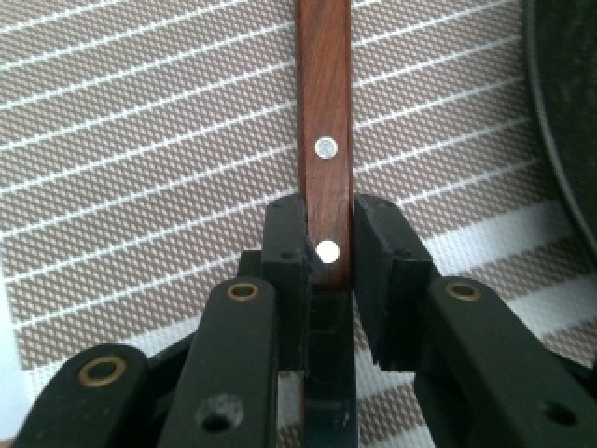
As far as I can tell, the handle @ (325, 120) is 9.6 cm from the camera.
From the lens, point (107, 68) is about 12.1 cm away.
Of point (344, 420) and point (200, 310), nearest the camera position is point (344, 420).
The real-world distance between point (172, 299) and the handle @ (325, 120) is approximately 6.2 cm.
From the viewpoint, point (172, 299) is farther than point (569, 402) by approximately 5.8 cm.
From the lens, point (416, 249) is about 7.8 cm away.
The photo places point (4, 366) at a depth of 10.5 cm.
